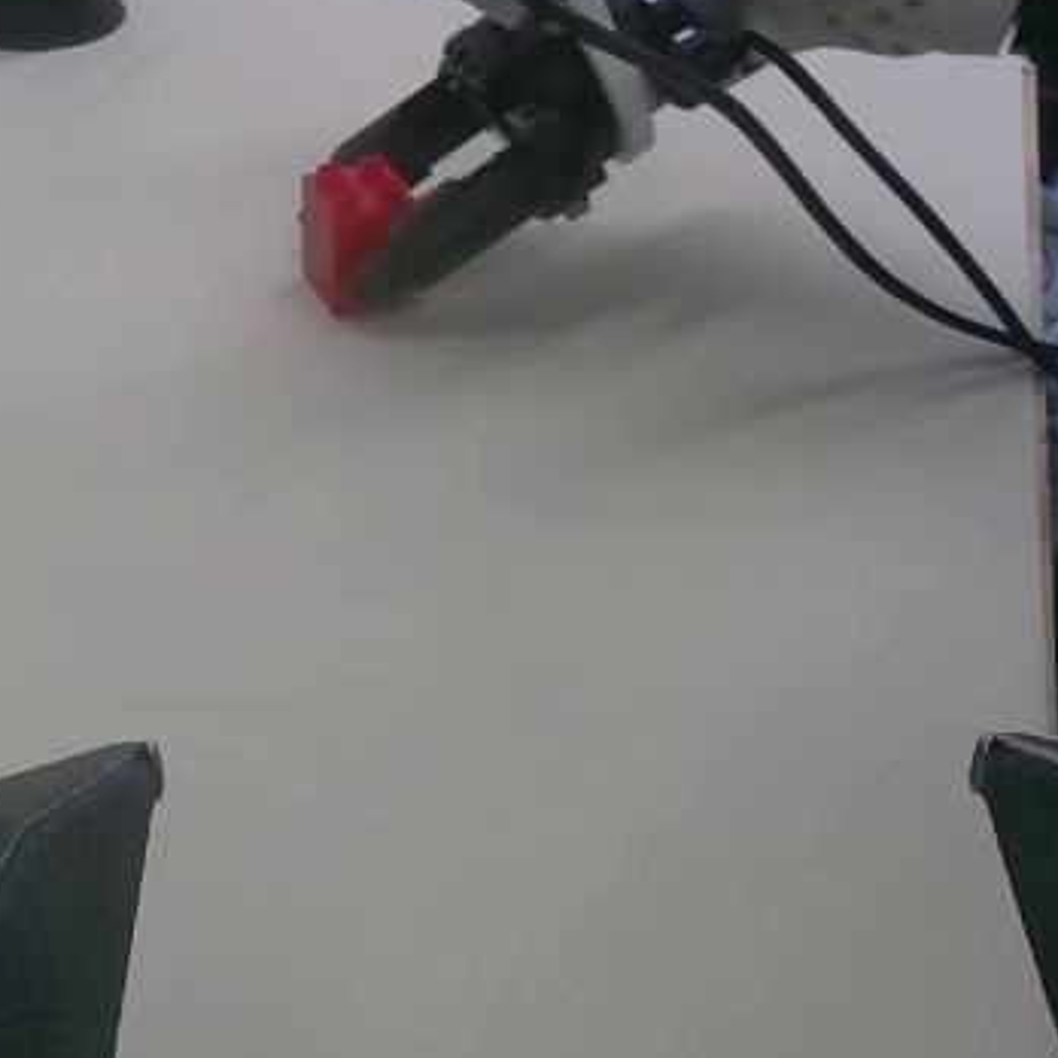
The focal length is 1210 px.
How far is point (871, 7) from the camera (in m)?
0.348
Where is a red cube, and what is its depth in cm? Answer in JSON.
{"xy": [354, 226], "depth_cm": 38.2}
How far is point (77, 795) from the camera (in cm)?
8.4
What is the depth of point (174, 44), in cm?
55.8
